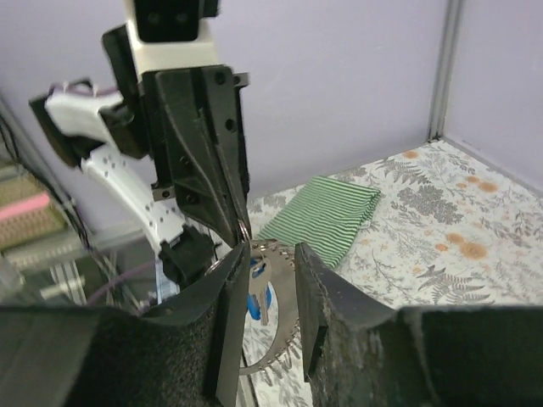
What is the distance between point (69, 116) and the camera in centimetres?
45.5

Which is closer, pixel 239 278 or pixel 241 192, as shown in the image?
pixel 239 278

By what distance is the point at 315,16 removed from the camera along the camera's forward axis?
2.358 ft

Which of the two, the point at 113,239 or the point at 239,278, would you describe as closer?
the point at 239,278

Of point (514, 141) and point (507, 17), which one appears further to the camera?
point (514, 141)

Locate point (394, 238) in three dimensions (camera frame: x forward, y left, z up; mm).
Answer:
(684, -247, -65)

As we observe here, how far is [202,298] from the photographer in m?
0.084

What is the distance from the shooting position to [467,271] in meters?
0.596

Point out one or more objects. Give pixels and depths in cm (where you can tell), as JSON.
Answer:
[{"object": "chain", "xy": [274, 358]}, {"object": "blue key", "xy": [257, 298], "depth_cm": 21.2}]

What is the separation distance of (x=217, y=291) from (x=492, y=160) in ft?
3.123

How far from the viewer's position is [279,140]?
2.845 feet

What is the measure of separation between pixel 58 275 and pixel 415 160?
0.927 m

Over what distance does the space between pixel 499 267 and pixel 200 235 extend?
21.08 inches

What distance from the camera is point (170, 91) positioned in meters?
0.213

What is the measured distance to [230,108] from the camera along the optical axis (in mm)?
226

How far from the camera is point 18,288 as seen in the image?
28.39 inches

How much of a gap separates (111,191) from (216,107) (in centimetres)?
39.5

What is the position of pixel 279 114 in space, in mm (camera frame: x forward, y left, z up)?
(825, -13, 232)
